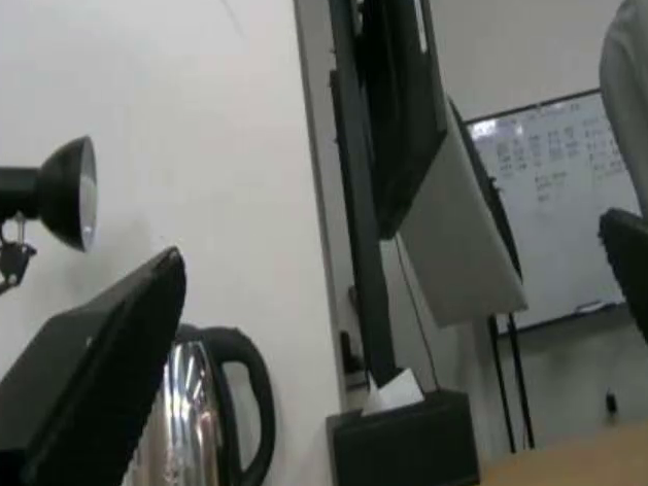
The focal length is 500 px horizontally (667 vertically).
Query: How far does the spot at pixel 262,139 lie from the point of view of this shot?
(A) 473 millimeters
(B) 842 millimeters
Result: B
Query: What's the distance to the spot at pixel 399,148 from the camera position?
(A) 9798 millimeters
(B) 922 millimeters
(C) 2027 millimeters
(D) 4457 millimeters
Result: B
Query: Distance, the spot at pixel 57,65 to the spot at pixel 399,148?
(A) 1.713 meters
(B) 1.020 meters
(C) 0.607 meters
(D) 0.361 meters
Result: C
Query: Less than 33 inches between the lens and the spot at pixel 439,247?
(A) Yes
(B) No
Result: B
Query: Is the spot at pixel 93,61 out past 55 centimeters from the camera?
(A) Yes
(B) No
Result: A
